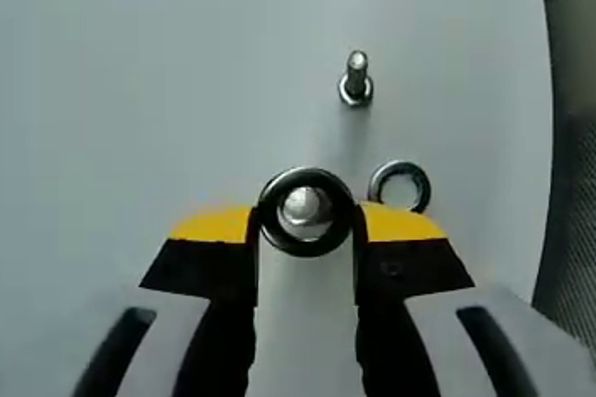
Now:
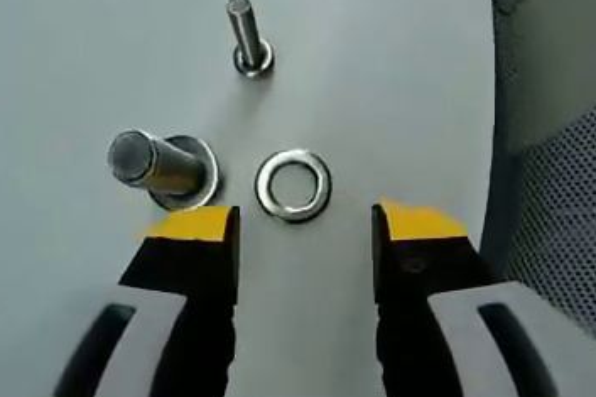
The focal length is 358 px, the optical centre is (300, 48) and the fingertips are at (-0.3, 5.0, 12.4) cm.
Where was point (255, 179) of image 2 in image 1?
[368, 192]
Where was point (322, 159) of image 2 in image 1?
[420, 166]
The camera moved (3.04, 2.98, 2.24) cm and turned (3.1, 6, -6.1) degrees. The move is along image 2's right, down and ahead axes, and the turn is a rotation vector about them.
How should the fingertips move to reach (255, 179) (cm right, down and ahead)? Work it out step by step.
Same point in image 1: (368, 192)
Lens distortion: too large to triangulate
Depth: about 16.1 cm
Right of the camera: about -2.1 cm
Down from the camera: about 6.2 cm
Offset = (right, down, depth) - fingertips = (-2.1, 6.2, 16.1) - (-0.3, 5.0, 12.4) = (-1.8, 1.2, 3.7) cm
Is that point where the fingertips would close? no
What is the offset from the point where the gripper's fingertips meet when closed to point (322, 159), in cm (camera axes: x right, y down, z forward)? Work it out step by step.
Same point in image 1: (420, 166)
Lens distortion: too large to triangulate
Depth: about 16.7 cm
Right of the camera = (x - centre x) * depth / focal length = (322 - 300) * 16.7 / 358 = 1.0 cm
Down from the camera = (y - centre y) * depth / focal length = (159 - 48) * 16.7 / 358 = 5.2 cm
Offset = (right, down, depth) - fingertips = (1.0, 5.2, 16.7) - (-0.3, 5.0, 12.4) = (1.3, 0.2, 4.3) cm
Is that point where the fingertips would close? no
